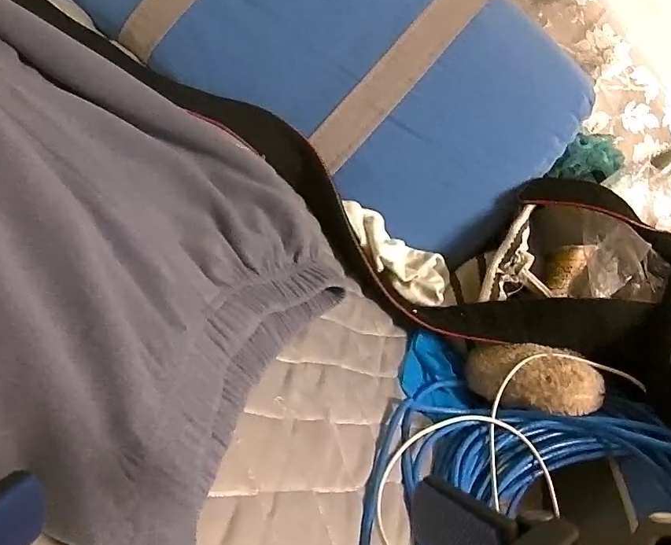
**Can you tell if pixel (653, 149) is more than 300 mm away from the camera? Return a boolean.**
true

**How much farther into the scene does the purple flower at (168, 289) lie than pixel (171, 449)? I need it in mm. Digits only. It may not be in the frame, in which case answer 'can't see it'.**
can't see it

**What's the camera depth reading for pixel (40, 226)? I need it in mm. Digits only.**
237

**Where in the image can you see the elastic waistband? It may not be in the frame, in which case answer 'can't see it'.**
(235, 351)

